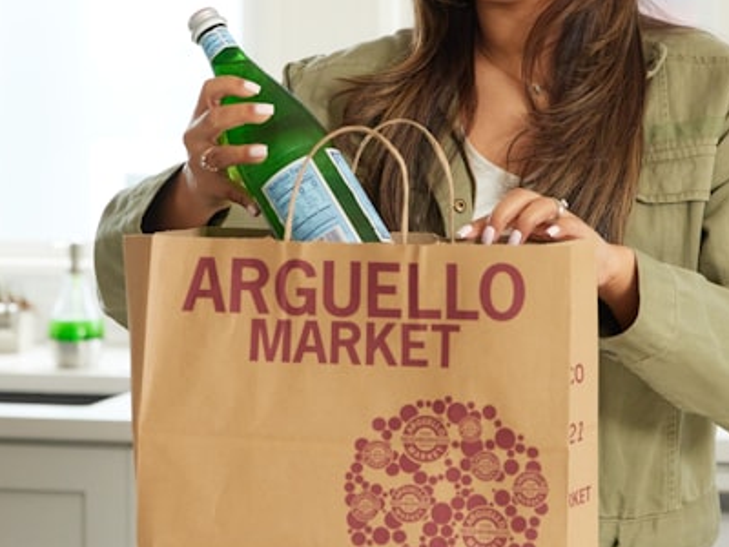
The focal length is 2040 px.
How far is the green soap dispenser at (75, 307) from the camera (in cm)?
331.8
